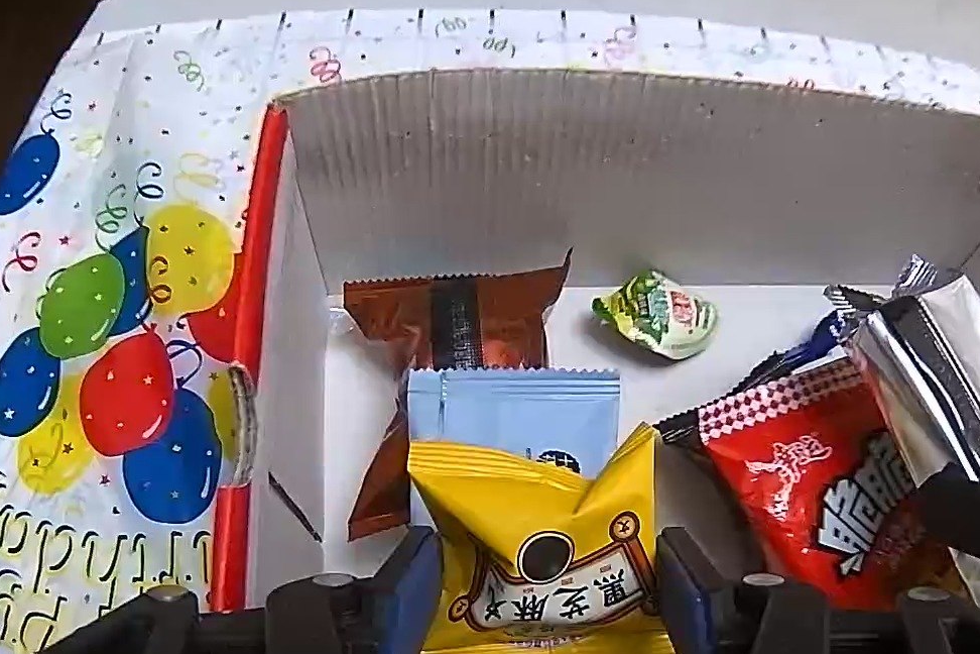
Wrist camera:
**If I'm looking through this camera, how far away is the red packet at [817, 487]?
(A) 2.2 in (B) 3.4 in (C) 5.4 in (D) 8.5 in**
D

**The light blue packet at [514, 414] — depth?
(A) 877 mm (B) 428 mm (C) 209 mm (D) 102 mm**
C

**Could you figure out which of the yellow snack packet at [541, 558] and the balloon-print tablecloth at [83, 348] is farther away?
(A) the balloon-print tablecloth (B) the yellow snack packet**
A

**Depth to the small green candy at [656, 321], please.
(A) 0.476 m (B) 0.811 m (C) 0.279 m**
C

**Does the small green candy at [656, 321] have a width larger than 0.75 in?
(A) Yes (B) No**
A

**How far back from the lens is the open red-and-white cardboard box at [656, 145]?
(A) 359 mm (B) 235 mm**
B

